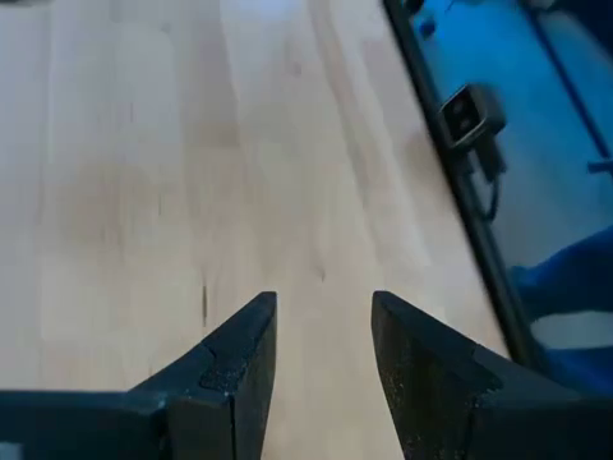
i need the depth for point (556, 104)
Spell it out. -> seventy-four inches
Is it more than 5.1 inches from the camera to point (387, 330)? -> no
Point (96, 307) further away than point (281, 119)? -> no
